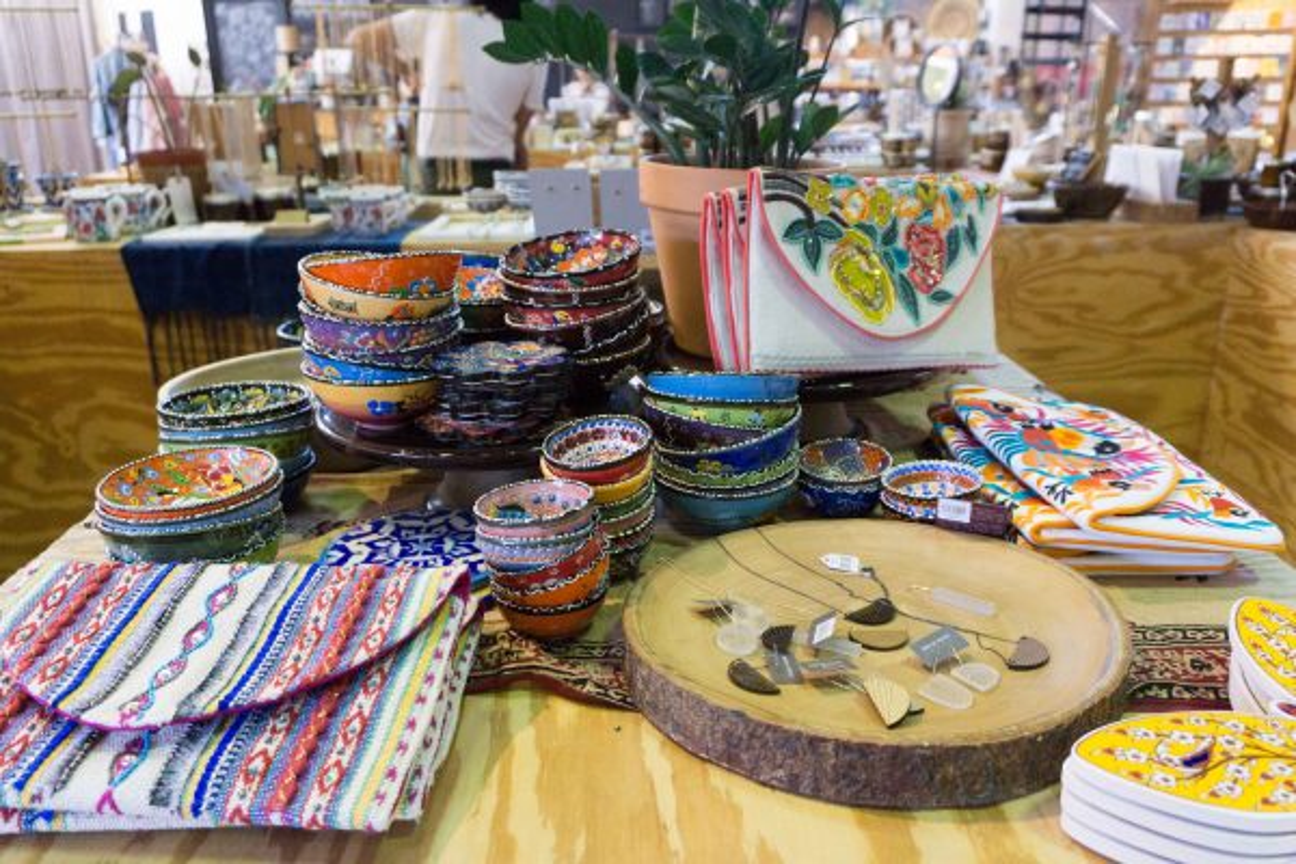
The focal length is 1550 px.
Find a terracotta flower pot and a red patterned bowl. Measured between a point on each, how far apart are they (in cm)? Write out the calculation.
Terracotta flower pot: pixel (683, 238), depth ≈ 157.7 cm
Red patterned bowl: pixel (554, 616), depth ≈ 119.7 cm
Offset in the image plane ≈ 35.7 cm
Depth offset = 157.7 − 119.7 = 38.0 cm
Total distance = √(offset in the image plane² + depth offset²) = √(35.7² + 38.0²) = 52.1 cm
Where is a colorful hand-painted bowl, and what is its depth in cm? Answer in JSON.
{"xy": [186, 482], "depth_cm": 133.4}
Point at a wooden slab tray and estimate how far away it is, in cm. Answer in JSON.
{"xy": [845, 718], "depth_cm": 108.8}
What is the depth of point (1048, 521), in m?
1.304
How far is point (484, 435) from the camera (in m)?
1.350
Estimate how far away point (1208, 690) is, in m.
1.153
